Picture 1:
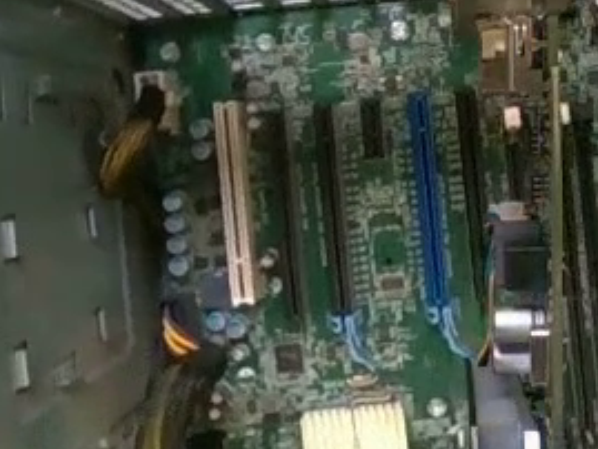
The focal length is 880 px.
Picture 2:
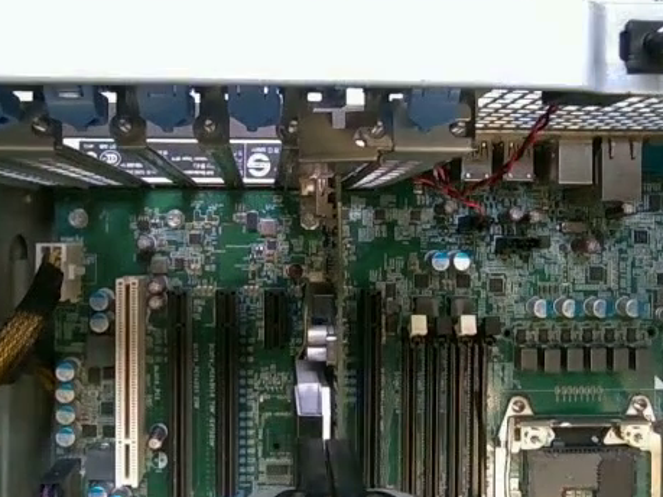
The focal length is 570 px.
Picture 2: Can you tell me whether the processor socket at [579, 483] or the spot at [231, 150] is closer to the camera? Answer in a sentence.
Between the processor socket at [579, 483] and the spot at [231, 150], the one more in the foreground is the spot at [231, 150].
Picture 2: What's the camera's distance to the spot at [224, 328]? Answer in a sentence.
The camera sees the spot at [224, 328] at a depth of 9.6 inches.
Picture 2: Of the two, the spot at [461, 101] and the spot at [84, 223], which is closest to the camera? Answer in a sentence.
In the comparison between the spot at [461, 101] and the spot at [84, 223], the closer to the camera is the spot at [461, 101].
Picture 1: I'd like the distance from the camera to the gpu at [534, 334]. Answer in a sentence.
From the lens, the gpu at [534, 334] is about 5.4 inches away.
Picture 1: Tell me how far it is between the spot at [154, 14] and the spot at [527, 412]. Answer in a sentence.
Measured in 3D, the distance from the spot at [154, 14] to the spot at [527, 412] is 11.0 inches.
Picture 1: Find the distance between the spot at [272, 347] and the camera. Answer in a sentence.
In camera coordinates, the spot at [272, 347] has a depth of 15.4 inches.
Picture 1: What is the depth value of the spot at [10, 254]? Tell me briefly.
The camera depth at the spot at [10, 254] is 10.8 inches.
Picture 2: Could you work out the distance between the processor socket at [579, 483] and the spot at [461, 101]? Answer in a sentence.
The vector from the processor socket at [579, 483] to the spot at [461, 101] has a length of 7.9 inches.
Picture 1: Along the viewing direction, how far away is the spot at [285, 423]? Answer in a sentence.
Seen from the camera, the spot at [285, 423] lies at a depth of 15.4 inches.
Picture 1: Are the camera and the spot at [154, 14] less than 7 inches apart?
No.
